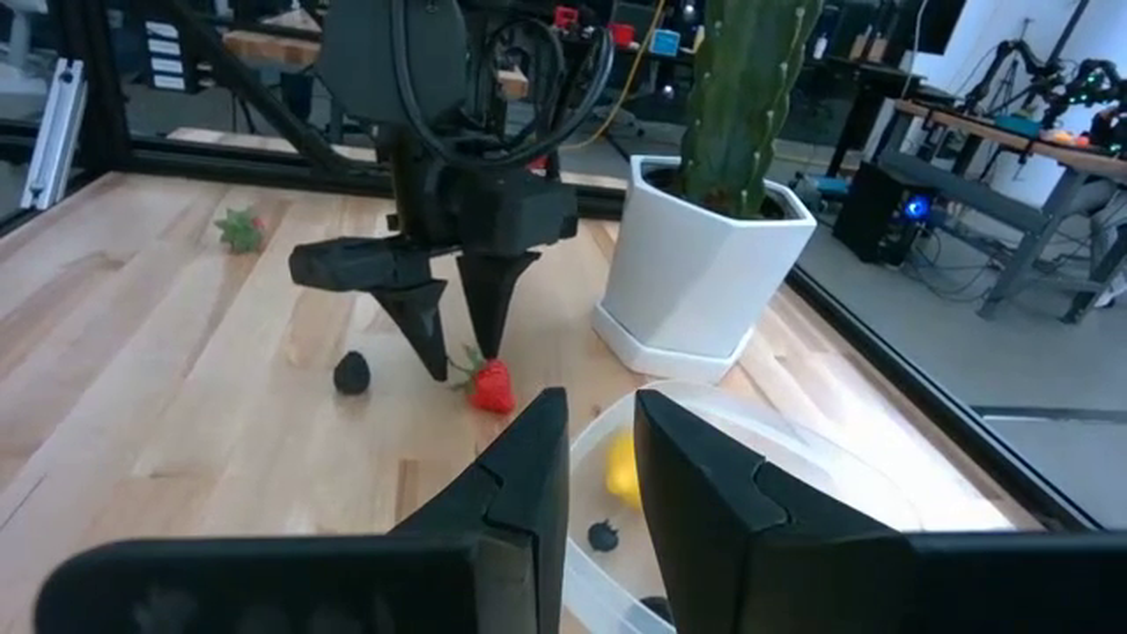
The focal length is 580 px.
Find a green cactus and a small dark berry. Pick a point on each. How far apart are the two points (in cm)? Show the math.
Green cactus: at (740, 88), depth ≈ 36.3 cm
Small dark berry: at (353, 372), depth ≈ 36.2 cm
Difference in the image plane ≈ 30.3 cm
Depth difference = 36.3 - 36.2 = 0.1 cm
Distance = sqrt(difference in the image plane^2 + depth difference^2) = sqrt(30.3^2 + 0.1^2) = 30.3 cm
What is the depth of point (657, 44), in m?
3.91
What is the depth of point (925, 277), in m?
3.31
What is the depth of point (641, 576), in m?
0.28
